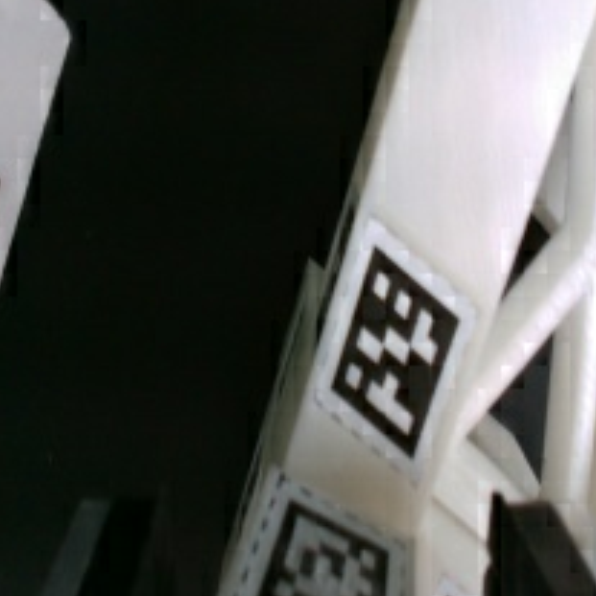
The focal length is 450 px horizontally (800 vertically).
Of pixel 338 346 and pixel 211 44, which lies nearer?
pixel 338 346

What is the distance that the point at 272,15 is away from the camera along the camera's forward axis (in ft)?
0.602

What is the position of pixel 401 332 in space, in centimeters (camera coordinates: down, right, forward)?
(0.4, 2.1, 9.2)

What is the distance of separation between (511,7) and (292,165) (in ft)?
0.379

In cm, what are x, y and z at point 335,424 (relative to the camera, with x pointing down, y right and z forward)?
(1.5, 0.8, 9.5)

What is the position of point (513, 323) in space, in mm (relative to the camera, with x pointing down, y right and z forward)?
(3, 48, 101)

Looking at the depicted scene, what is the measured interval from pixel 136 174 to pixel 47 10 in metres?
0.052

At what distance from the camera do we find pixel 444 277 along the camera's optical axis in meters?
0.090

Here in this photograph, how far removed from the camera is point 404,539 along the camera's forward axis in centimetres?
9.6

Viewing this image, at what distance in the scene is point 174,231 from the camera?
199 mm

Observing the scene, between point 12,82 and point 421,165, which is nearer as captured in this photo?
point 421,165

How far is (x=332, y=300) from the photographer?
3.66 inches

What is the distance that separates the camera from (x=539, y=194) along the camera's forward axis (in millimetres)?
157

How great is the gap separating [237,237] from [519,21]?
13.3 centimetres

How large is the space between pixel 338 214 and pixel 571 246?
0.103 metres

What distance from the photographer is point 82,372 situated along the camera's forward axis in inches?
8.29

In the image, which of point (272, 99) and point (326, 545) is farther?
point (272, 99)

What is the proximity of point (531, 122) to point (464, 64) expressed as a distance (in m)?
0.014

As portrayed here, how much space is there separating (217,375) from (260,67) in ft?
0.258

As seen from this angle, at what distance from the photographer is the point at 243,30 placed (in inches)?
7.29

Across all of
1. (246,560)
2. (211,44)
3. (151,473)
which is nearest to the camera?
(246,560)

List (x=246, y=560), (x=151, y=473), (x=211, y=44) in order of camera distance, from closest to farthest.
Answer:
(x=246, y=560) → (x=211, y=44) → (x=151, y=473)

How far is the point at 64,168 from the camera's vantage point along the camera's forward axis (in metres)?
0.198
